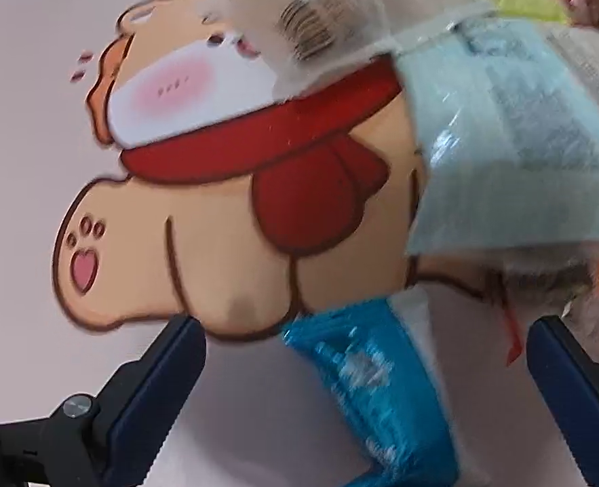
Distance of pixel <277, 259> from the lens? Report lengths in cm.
15.8 centimetres

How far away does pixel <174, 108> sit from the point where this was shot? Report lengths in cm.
18.7 centimetres

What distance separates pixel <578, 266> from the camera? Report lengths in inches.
4.9 inches

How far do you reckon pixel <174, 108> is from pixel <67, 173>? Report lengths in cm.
6.2 centimetres

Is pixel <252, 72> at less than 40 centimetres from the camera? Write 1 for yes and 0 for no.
1

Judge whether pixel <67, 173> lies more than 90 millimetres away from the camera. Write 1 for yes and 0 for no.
1

